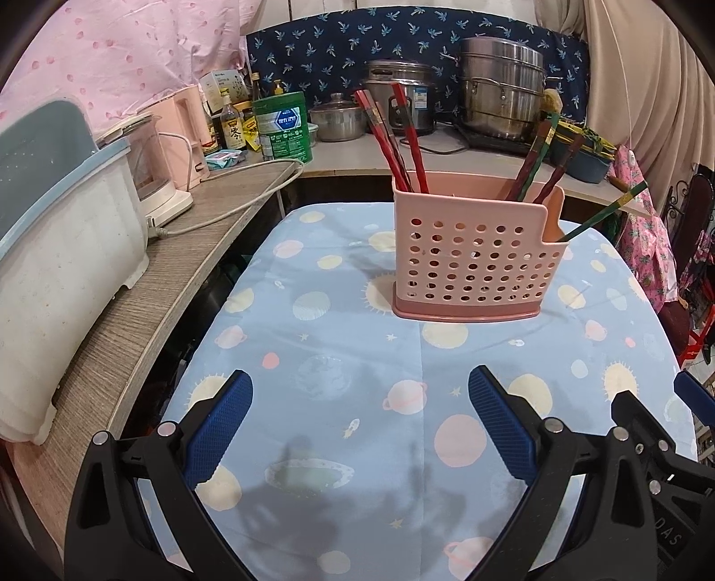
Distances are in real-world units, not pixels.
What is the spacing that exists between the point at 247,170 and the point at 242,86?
26.53 inches

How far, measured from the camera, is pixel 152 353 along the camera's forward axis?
216 mm

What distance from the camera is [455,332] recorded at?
0.28m

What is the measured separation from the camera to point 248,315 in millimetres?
321

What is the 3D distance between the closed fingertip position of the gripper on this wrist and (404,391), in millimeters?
130

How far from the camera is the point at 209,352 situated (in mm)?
283

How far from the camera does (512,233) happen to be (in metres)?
0.21

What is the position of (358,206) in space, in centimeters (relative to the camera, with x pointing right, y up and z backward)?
(0.0, 15.7, -50.5)

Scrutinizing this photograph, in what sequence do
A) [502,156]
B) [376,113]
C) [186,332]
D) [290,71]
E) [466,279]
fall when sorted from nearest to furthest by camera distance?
[376,113] < [466,279] < [186,332] < [502,156] < [290,71]

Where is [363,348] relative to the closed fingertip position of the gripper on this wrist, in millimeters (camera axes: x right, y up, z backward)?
(6, -26, -146)

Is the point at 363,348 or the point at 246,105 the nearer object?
the point at 363,348

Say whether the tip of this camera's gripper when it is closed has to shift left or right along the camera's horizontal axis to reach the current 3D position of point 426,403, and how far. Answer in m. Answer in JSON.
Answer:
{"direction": "right", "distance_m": 0.061}

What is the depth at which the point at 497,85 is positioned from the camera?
518mm

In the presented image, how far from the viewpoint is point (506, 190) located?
0.794ft

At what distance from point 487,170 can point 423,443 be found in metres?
0.59

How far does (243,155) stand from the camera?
699mm

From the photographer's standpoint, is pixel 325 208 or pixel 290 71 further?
pixel 290 71

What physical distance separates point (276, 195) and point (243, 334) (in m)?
0.41

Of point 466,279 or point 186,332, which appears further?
point 186,332

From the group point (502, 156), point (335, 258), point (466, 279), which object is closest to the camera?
point (466, 279)

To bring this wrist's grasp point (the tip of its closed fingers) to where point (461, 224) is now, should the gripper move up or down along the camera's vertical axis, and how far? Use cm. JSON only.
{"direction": "up", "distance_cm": 9.0}

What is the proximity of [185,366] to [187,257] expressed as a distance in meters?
0.21

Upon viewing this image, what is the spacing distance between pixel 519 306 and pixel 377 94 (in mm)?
759

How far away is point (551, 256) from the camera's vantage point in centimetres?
22.6

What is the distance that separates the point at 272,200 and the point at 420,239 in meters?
0.47

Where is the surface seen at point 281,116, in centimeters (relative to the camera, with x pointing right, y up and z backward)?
(-17.0, 38.5, -50.6)

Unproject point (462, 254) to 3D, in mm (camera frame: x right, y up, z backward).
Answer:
(94, 32, -234)
